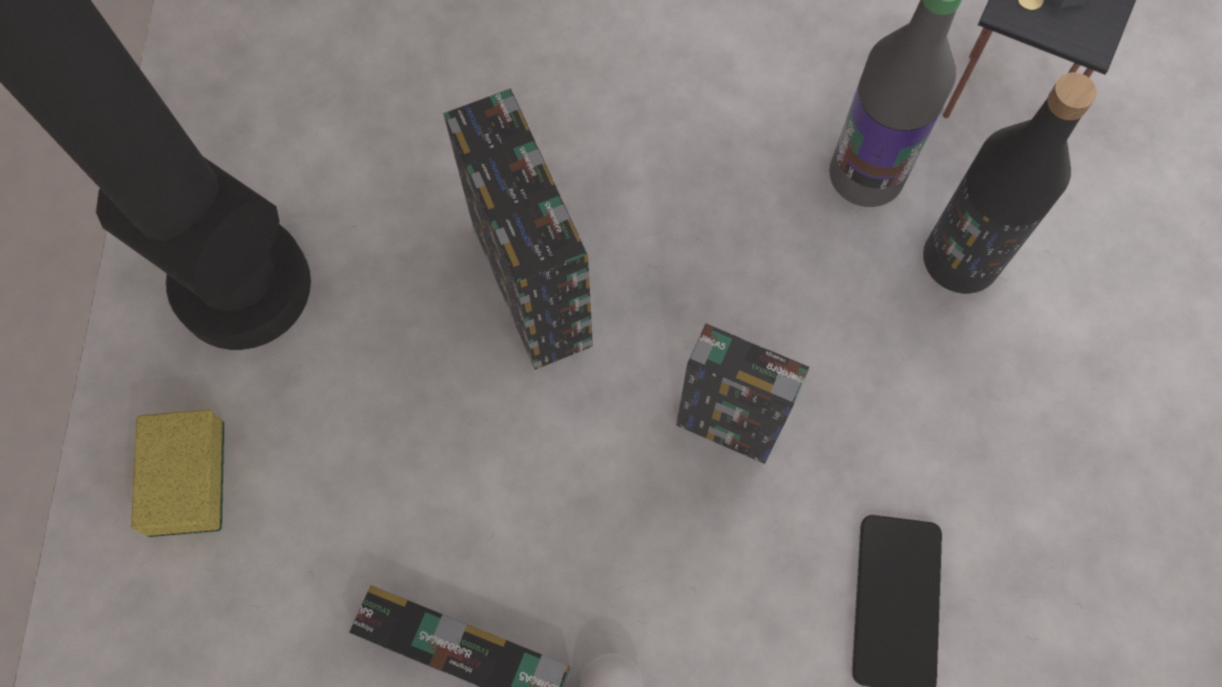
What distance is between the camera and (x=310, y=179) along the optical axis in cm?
117.8

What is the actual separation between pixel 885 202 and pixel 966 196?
15.9cm

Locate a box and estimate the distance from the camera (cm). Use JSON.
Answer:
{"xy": [738, 393], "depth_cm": 93.4}

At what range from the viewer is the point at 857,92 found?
1041 mm

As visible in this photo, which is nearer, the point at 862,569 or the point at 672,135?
the point at 862,569

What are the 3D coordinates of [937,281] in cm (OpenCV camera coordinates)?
(31.3, -6.0, 113.6)

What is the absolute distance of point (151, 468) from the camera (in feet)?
3.408

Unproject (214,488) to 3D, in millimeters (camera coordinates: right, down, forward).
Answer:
(-351, 128, 1047)

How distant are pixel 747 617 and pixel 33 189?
1.788 metres

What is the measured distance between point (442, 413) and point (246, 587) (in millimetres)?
229

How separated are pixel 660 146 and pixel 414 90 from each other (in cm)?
25.9

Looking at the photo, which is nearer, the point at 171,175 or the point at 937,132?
the point at 171,175

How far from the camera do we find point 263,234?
100.2cm

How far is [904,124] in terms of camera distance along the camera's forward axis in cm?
101.6

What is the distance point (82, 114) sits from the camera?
76.4 cm

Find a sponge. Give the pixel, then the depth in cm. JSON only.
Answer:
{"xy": [178, 473], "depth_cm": 103.7}

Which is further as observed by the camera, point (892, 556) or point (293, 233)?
point (293, 233)

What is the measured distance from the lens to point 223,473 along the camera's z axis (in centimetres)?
107.7

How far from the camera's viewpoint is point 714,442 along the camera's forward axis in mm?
1085
